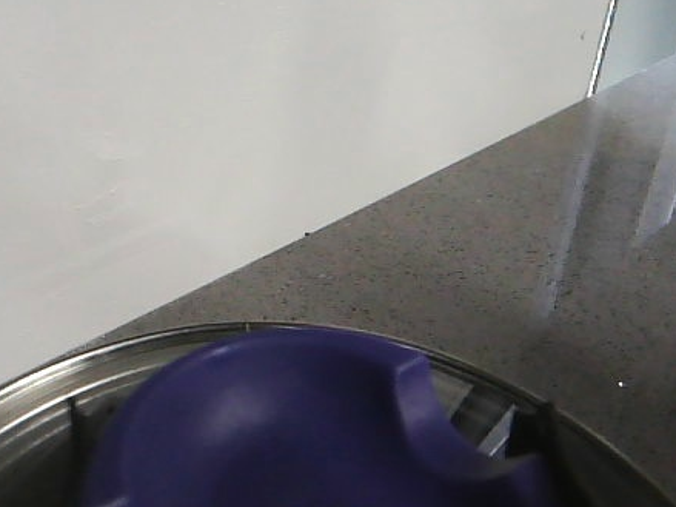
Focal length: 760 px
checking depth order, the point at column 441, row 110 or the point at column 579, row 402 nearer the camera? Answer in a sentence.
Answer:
The nearer one is the point at column 579, row 402.
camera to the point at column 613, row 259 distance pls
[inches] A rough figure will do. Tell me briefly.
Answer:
Looks like 19 in.
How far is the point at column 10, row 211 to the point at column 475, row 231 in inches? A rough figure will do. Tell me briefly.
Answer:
~12 in
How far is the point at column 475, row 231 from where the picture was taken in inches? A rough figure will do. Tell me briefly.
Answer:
Somewhere near 20 in.
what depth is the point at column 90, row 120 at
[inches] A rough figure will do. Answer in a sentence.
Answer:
Its depth is about 14 in.
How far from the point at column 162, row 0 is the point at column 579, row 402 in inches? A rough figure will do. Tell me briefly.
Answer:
11 in
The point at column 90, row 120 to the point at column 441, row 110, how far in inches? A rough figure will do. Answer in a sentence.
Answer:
It's about 11 in.
